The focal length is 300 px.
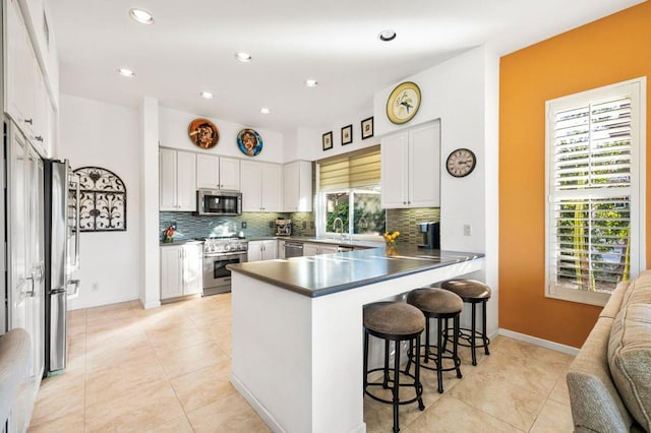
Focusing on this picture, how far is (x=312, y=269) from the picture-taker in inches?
78.4

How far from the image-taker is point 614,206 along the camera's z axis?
237cm

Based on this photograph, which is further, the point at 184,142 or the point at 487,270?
the point at 184,142

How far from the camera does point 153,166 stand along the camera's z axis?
4.07 m

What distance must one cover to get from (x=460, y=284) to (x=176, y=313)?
3455 millimetres

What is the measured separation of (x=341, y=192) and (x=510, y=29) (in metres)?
3.17

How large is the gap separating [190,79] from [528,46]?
3.62m

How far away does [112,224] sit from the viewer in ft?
13.9

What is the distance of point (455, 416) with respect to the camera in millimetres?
1869

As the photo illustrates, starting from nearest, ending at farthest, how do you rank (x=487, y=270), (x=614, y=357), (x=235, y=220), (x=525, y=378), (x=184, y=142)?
(x=614, y=357)
(x=525, y=378)
(x=487, y=270)
(x=184, y=142)
(x=235, y=220)

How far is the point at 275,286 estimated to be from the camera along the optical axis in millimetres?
1729

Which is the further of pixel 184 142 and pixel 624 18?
pixel 184 142

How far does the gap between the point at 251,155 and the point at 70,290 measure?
3454 mm

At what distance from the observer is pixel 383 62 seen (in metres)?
3.13

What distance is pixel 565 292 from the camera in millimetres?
2641

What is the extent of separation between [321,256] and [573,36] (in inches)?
115

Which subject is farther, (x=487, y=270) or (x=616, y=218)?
(x=487, y=270)

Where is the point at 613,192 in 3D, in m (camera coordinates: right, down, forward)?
(2.31, -0.19, 2.37)

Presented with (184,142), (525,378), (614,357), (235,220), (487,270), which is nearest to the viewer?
(614,357)

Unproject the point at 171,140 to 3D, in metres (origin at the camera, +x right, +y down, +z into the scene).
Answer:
(-2.34, -1.15, 4.50)

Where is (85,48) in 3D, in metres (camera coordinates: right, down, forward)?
(-2.31, -1.62, 2.86)

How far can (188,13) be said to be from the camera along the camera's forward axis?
2375mm

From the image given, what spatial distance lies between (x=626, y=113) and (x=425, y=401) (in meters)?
2.69
